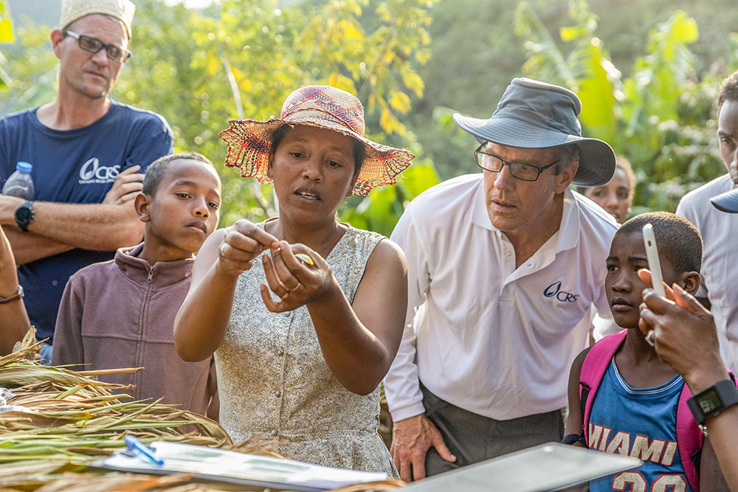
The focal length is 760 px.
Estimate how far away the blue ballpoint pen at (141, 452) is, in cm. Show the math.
Edges: (123, 437), (161, 465)
Actual size parallel to the image plane ≈ 9.5 cm
Size in the image = √((161 − 123)² + (465 − 437)²) = 47 px
Distance = focal length × actual size ÷ size in the image = 760 × 9.5 ÷ 47 = 153.6 cm
